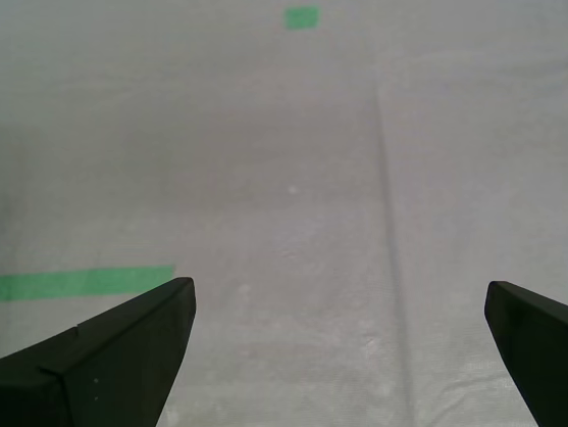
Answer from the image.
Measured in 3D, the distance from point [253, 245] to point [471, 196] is 0.169 m.
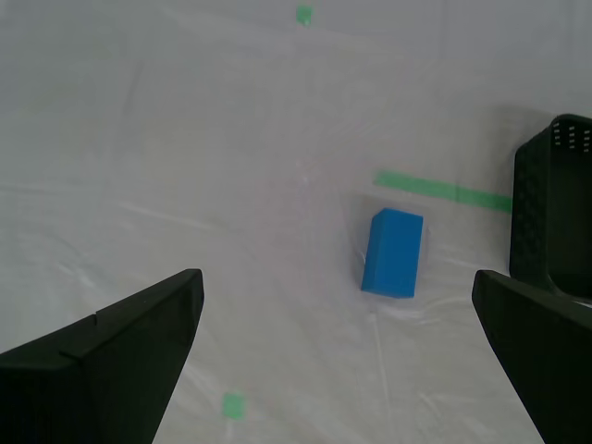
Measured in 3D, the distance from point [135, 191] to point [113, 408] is 0.325 m.
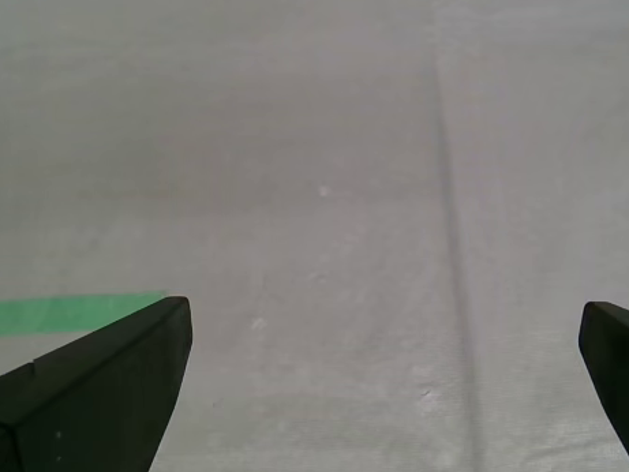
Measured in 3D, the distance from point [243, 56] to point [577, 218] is 0.218 m.
